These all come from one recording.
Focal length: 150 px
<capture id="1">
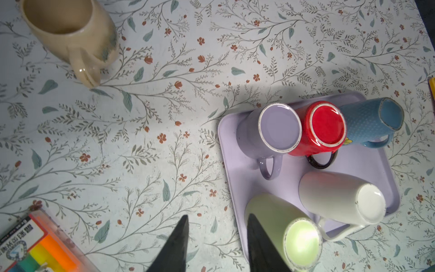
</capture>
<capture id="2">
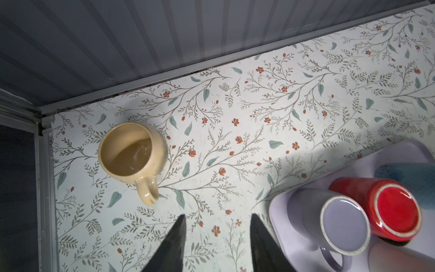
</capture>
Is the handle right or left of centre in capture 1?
Left.

